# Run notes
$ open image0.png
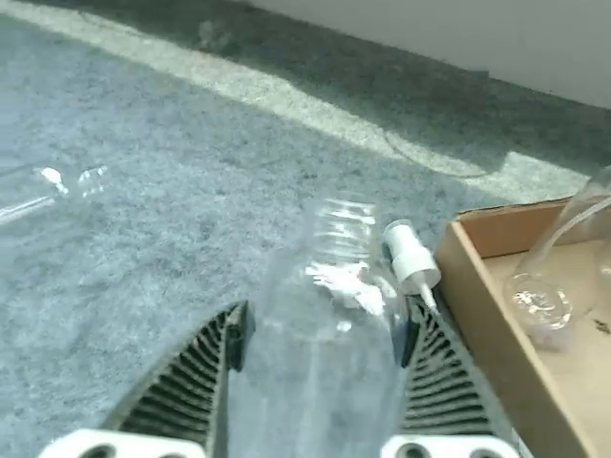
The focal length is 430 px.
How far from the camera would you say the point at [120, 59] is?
35.9 cm
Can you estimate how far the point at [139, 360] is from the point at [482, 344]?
16.3 cm
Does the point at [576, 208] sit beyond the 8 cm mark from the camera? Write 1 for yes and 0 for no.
1
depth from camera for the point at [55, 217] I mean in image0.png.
25.0 cm
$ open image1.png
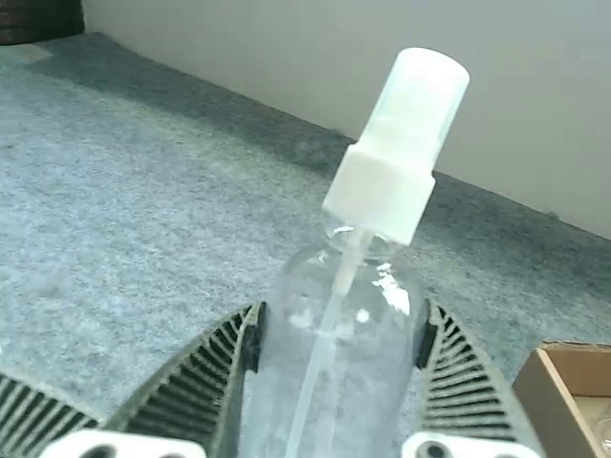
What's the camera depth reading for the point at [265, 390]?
11.7 cm
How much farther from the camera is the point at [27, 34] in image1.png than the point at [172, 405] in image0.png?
49.2 cm
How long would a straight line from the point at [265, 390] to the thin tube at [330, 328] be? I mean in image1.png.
3.0 cm
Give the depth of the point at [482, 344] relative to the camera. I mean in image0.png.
20.8 cm
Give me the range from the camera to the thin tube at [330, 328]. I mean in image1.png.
10.3 cm
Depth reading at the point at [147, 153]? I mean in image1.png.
40.4 cm
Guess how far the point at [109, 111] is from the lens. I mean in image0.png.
31.5 cm
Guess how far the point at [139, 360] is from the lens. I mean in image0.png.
20.3 cm
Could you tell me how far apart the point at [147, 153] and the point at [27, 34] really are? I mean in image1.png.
34.6 cm
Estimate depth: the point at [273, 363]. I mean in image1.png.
11.3 cm
